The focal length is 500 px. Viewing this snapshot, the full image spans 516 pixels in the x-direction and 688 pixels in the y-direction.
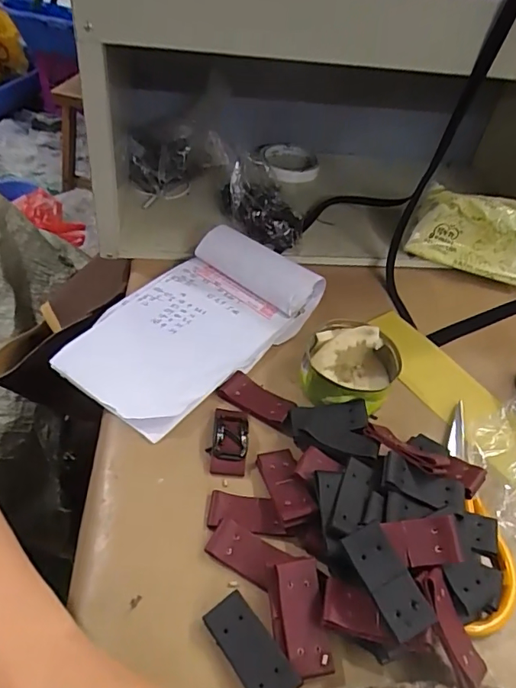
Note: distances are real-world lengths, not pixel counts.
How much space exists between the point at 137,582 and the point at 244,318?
0.829 ft

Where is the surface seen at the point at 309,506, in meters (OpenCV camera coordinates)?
(0.036, 0.114, 0.348)

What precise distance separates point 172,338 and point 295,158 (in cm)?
39.7

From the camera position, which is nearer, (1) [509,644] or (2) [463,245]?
(1) [509,644]

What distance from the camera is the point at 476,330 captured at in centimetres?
52.6

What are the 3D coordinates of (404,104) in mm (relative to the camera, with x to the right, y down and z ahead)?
(195, -319, 658)

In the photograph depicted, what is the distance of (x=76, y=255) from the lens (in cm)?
90.2

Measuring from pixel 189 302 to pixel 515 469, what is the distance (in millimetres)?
313

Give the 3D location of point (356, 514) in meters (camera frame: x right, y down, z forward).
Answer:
(0.067, 0.115, 0.335)

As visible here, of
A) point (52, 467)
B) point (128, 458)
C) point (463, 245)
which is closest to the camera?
point (128, 458)

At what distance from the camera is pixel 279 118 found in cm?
68.9

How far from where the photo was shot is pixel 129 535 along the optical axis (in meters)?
0.338

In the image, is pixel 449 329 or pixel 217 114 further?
pixel 217 114

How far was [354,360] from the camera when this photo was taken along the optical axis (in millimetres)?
456

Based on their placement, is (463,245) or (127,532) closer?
(127,532)

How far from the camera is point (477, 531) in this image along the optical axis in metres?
0.348

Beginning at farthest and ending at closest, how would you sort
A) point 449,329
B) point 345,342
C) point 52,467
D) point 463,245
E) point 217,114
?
point 52,467, point 217,114, point 463,245, point 449,329, point 345,342

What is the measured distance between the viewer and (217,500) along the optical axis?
0.360 metres

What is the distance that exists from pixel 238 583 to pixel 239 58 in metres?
0.385

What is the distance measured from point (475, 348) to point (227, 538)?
33.6 cm

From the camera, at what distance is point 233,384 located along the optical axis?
428 mm

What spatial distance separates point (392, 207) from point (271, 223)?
0.163m

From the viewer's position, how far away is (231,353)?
0.447 m
